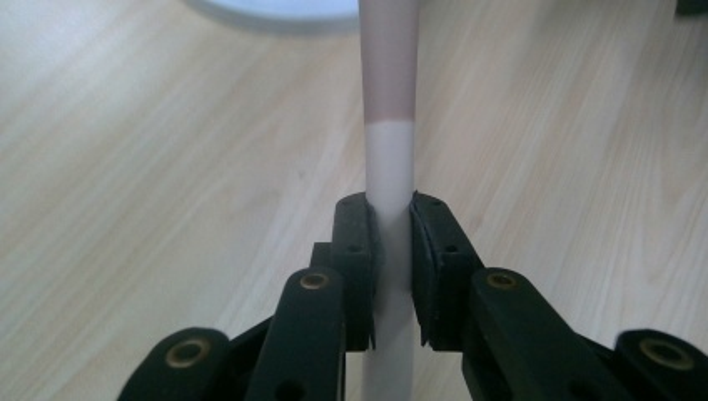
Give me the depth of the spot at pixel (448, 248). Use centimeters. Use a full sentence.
The spot at pixel (448, 248) is at a depth of 7.7 cm.

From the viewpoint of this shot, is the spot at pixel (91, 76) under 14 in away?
Yes.

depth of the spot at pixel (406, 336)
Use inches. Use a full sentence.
The spot at pixel (406, 336) appears at a camera distance of 3.8 in.

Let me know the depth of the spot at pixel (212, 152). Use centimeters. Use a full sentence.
The z-distance from the camera to the spot at pixel (212, 152) is 16.8 cm.

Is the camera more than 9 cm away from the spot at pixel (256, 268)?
Yes.

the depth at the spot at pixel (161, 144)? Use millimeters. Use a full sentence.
Measured from the camera, the spot at pixel (161, 144) is 168 mm away.

